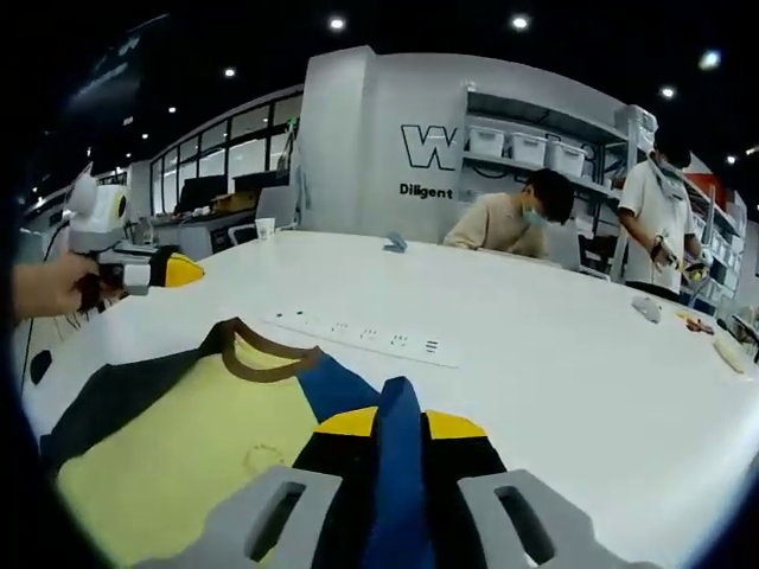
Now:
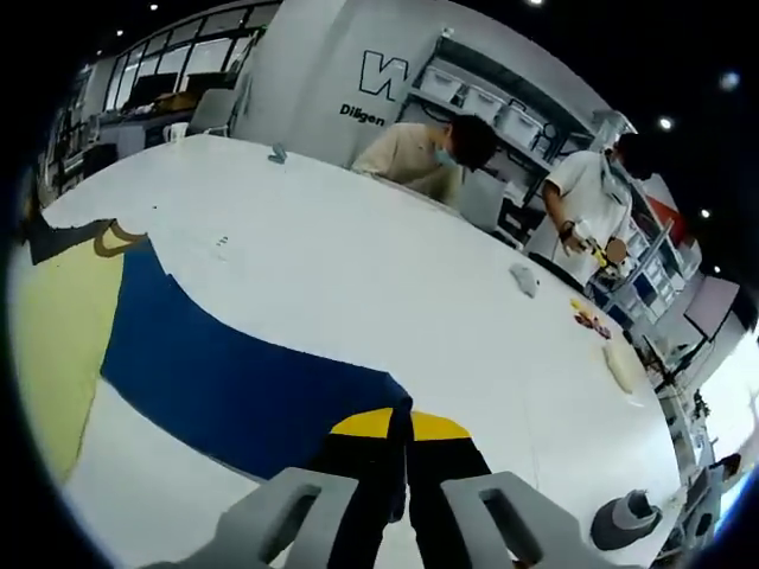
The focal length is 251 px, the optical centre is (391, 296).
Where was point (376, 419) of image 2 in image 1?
on the gripper
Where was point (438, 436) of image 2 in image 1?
on the gripper
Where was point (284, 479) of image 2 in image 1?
on the gripper
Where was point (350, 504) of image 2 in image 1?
on the gripper
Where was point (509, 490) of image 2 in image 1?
on the gripper
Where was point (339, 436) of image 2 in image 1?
on the gripper
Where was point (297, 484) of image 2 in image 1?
on the gripper
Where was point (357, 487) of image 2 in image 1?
on the gripper
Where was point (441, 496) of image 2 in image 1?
on the gripper
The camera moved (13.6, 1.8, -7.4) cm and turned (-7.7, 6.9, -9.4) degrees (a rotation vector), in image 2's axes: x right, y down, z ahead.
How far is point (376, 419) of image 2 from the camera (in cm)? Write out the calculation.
Match in image 1: it moves with the camera, so can't triangulate
Depth by eye ≈ 9.7 cm
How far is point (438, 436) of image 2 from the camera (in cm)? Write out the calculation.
Match in image 1: it moves with the camera, so can't triangulate
Depth by eye ≈ 8.3 cm
